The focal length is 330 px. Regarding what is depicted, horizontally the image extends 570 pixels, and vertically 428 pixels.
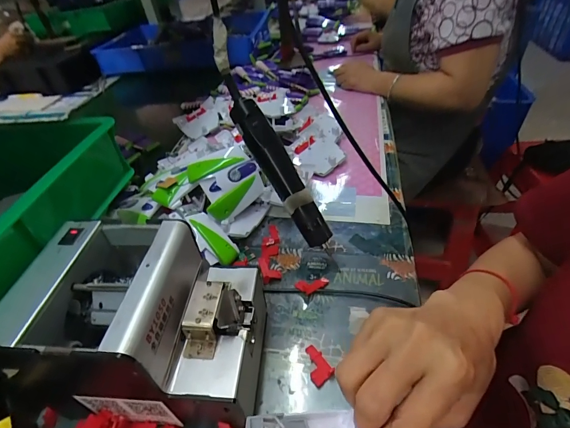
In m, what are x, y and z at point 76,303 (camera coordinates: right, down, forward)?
(-0.177, 0.076, 0.276)

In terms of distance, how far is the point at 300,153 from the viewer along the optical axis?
0.587m

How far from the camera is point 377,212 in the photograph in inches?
19.04

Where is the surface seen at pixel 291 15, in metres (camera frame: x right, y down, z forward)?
(0.022, -0.672, 1.112)

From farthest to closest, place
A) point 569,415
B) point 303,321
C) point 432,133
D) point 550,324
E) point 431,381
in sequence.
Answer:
point 432,133 → point 303,321 → point 550,324 → point 569,415 → point 431,381

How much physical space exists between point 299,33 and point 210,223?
0.811 meters

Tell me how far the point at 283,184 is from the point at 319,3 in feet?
2.840

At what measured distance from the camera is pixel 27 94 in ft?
3.238

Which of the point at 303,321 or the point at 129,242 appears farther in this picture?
the point at 303,321

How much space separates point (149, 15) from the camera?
118.5cm

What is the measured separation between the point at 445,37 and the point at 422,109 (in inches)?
5.71

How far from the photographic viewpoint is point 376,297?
38.6cm

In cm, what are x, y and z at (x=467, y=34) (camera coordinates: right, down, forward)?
(31.5, -30.9, 57.2)

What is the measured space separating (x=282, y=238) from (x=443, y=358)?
0.310 m

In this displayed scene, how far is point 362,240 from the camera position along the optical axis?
0.453 m

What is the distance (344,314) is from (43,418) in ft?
1.031

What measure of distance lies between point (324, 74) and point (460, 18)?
35.9 cm

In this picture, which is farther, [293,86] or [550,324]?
[293,86]

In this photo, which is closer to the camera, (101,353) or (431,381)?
(431,381)

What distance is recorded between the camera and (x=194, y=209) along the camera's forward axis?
1.509 feet

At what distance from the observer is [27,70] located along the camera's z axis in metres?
0.934

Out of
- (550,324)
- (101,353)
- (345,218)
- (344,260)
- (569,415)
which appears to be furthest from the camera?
(345,218)

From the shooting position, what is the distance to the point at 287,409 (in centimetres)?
30.8
